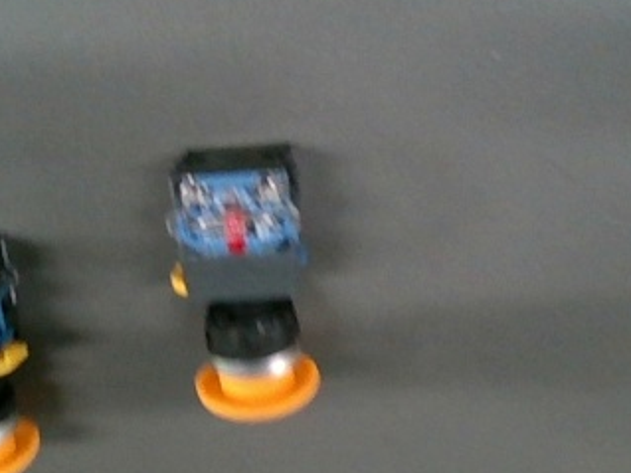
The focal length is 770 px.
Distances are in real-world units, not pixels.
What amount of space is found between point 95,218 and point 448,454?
0.495 feet

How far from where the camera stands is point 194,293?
223mm

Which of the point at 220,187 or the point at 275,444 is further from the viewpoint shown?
the point at 275,444

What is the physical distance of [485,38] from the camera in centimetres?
22.1

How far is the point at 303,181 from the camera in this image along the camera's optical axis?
0.238 meters

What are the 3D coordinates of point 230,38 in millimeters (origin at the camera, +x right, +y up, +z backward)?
(-24, 57, -221)

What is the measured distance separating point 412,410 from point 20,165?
0.156 m

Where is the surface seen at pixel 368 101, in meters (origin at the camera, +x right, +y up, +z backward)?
(0.016, 0.040, -0.228)

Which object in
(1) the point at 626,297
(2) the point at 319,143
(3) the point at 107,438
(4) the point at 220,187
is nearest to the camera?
(4) the point at 220,187

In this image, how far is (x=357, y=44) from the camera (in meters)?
0.222

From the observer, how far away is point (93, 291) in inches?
9.98

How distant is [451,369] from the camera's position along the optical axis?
0.871ft

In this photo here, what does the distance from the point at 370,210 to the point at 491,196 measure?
38 millimetres

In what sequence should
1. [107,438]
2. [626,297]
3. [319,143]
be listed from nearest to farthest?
[319,143]
[626,297]
[107,438]

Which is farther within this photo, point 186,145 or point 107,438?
point 107,438

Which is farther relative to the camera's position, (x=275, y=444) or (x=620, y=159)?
(x=275, y=444)

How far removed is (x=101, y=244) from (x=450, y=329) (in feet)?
0.390

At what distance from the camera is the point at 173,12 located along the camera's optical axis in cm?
21.8

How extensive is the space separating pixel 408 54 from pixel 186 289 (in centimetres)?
9.4

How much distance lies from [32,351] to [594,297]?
0.192m

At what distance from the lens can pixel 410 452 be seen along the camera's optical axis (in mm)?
280

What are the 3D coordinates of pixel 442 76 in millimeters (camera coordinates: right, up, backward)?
(37, 47, -225)

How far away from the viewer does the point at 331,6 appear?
0.713 ft
